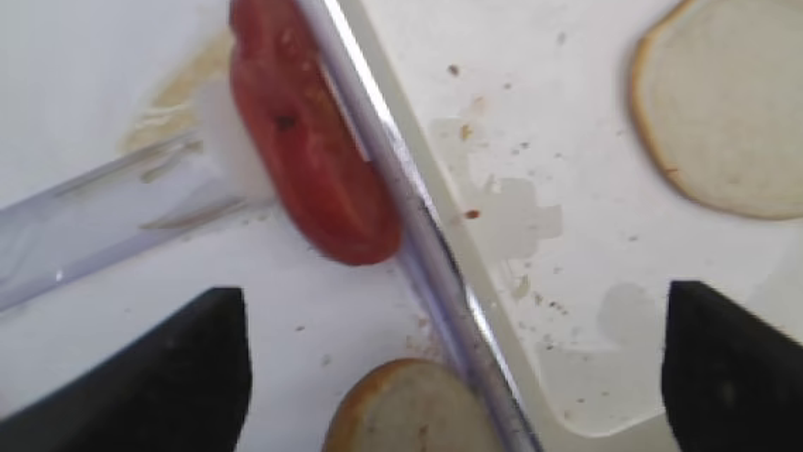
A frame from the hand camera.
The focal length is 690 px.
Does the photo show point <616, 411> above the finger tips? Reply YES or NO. NO
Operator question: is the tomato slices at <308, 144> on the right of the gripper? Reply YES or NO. NO
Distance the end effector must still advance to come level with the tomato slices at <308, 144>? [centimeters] about 8.3 cm
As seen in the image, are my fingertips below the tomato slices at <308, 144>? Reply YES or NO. YES
